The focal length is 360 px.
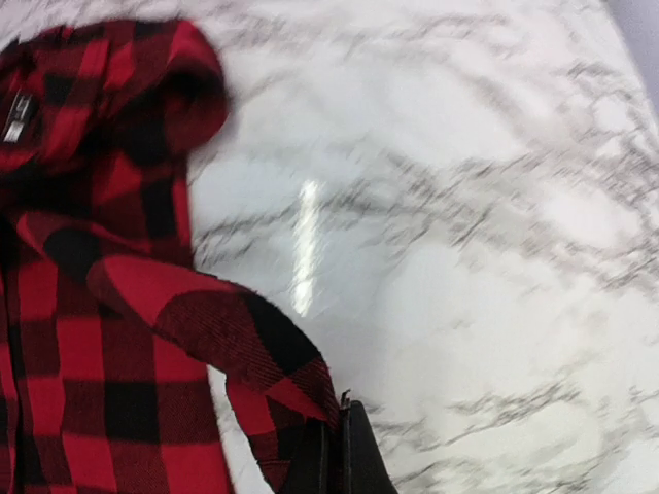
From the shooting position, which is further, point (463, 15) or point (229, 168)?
point (463, 15)

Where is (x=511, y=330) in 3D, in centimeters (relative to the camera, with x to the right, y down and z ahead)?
(11.7, 5.4, 19.4)

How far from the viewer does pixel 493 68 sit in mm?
236

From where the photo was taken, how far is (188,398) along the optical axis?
7.04 inches

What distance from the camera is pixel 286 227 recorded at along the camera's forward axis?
20.7 cm

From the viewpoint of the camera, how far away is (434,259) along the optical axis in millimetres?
203

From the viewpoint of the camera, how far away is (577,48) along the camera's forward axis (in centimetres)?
24.8

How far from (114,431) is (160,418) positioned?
3.6 cm

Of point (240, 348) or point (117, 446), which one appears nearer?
point (240, 348)

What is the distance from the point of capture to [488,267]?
202 millimetres

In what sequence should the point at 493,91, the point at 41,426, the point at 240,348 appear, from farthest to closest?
the point at 493,91 → the point at 41,426 → the point at 240,348

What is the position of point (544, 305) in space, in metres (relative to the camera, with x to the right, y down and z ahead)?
(0.144, 0.039, 0.197)

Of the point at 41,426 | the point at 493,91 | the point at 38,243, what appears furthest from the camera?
the point at 493,91

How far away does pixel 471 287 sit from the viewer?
199 mm

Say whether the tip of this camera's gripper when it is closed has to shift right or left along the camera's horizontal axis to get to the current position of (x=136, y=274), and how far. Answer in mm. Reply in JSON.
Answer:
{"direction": "left", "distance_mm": 60}

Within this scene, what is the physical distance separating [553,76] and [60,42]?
406 mm

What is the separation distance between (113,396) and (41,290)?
0.09m

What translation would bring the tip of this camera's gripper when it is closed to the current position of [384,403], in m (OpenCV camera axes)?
(0.035, 0.039, 0.092)

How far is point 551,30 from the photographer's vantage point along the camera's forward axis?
0.25 meters

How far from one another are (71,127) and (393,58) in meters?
0.22

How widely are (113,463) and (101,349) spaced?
0.245 feet

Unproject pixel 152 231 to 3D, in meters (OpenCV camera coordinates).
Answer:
(-0.102, -0.008, 0.199)

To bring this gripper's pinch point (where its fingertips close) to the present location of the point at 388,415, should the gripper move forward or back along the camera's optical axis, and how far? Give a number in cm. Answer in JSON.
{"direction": "forward", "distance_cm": 9.0}

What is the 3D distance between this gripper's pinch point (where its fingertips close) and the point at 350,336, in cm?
10.1

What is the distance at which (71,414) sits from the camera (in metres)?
0.17

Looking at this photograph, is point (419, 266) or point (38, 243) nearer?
point (38, 243)

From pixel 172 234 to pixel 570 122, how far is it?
0.31 m
